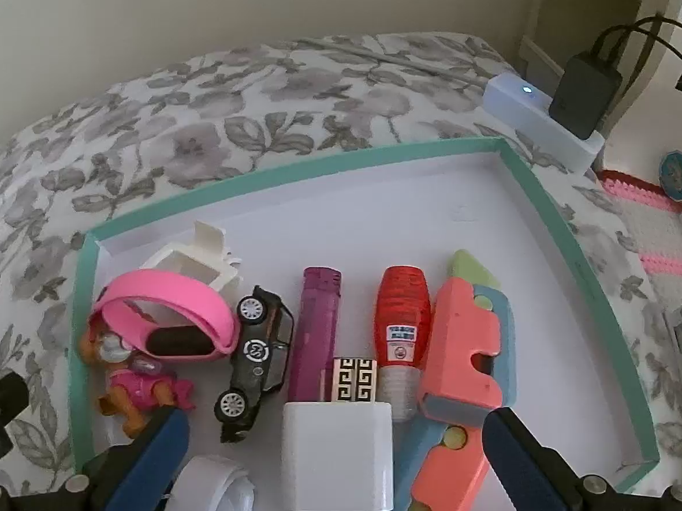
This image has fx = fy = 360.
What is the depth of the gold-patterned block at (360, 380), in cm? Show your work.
True size ~ 2.0 cm
Edge pixels: (333, 379), (377, 381)
Size in the image = sqrt((377 - 333)**2 + (381 - 379)**2) = 44 px
Depth = focal length * true size / size in the image = 360 * 2.0 / 44 = 16.4 cm
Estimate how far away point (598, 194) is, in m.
0.227
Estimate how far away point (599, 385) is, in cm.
16.2
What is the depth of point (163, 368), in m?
0.162
